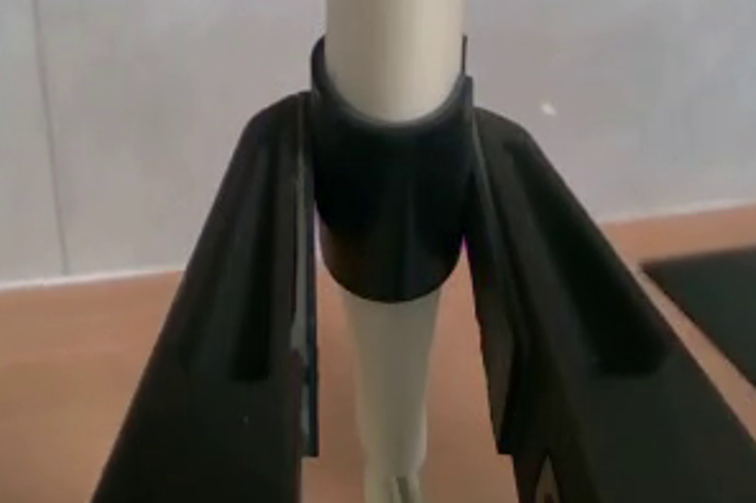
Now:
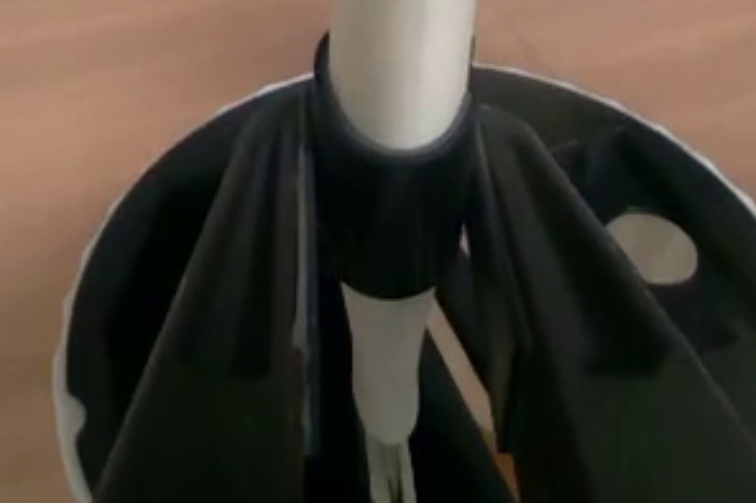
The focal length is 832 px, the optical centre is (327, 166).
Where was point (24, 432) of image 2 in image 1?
out of view
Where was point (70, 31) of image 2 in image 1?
[121, 350]
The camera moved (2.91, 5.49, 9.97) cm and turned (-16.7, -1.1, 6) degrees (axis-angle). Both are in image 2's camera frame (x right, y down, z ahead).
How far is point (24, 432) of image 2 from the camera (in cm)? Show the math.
In image 1: out of view, so can't triangulate
Estimated depth: about 33.6 cm
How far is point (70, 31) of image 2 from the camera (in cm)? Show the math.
In image 1: (121, 350)
Lens distortion: small
Corrected for the turn = (121, 350) rotated by (16.7, 1.1, -6) degrees = (150, 124)
Disparity in y = 124 - 31 = 93 px
Pixels from centre = 124 - 166 = -42 px
Depth = (focal length * move down - pixels from centre * move ahead) / disparity = (832 * 5.49 - (-42) * 9.97) / 93 = (4567.68 - (-418.74)) / 93 = 4986.42 / 93 = 53.6 cm
